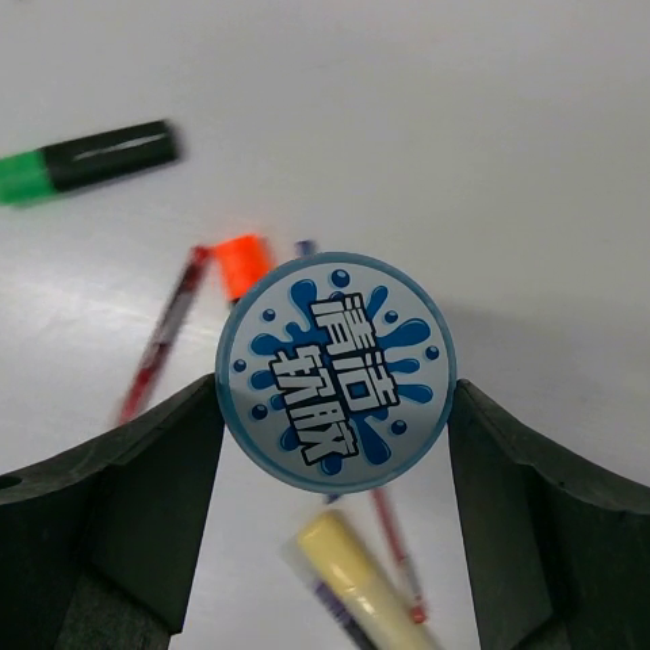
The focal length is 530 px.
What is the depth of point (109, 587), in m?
0.081
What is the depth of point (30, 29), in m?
0.309
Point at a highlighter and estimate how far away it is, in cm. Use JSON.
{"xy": [331, 545], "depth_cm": 28.8}
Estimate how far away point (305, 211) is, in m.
0.308
